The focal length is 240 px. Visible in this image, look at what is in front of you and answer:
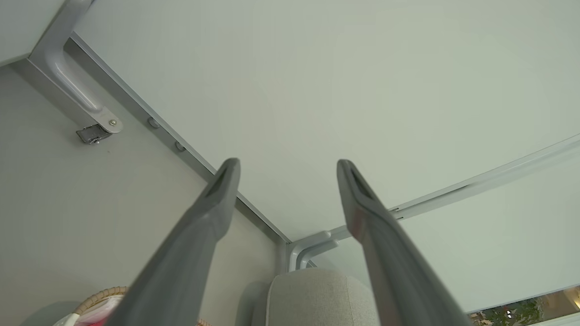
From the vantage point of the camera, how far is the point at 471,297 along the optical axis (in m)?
1.233

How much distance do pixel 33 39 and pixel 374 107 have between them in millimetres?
715

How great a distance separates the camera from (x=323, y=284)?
61.8cm

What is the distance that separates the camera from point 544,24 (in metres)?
0.470

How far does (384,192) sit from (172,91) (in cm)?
70.1

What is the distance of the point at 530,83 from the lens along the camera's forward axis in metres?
0.556

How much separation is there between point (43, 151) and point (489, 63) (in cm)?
96.7

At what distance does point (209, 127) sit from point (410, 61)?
0.528 meters

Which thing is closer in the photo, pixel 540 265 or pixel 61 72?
pixel 61 72

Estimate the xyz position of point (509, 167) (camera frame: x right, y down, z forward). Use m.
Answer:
(0.669, 0.013, 0.727)

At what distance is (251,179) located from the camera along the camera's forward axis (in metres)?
0.770

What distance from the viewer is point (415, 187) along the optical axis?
2.580 feet

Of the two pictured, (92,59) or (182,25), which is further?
(92,59)

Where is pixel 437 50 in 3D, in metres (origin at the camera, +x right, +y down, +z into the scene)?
(0.325, -0.249, 0.517)

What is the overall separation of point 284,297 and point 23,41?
2.496 ft

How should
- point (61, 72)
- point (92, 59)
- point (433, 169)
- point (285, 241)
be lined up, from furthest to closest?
point (285, 241) → point (433, 169) → point (92, 59) → point (61, 72)

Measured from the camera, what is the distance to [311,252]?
39.03 inches

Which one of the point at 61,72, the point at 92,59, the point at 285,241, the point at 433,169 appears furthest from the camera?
the point at 285,241

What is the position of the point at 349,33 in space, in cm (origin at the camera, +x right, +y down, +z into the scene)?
(12.8, -27.8, 50.2)

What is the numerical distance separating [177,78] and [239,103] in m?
0.161

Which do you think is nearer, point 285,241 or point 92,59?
point 92,59

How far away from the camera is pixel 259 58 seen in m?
0.538

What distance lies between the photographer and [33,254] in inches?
14.42
